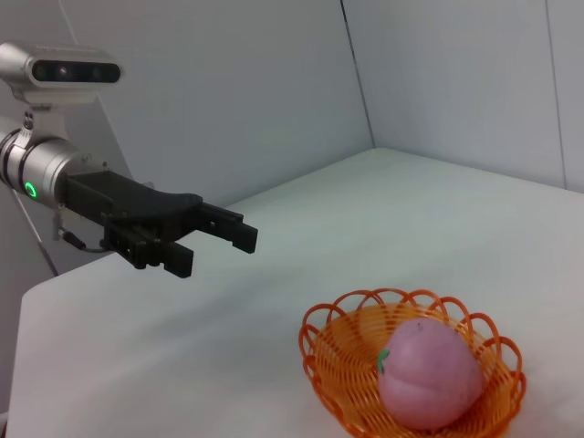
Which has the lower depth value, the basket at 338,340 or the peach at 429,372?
Pretty sure it's the peach.
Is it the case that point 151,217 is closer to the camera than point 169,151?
yep
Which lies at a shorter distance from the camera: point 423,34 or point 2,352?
The nearer one is point 423,34.
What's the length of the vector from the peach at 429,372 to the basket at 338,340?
Estimated: 105 mm.
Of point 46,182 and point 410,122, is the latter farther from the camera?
yep
